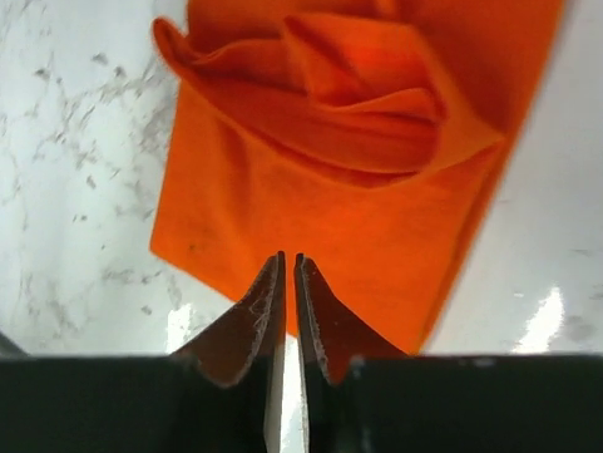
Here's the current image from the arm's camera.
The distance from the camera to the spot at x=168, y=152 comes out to 12 in.
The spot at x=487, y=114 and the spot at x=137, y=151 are 9 in apart.
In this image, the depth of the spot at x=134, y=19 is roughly 12 in.
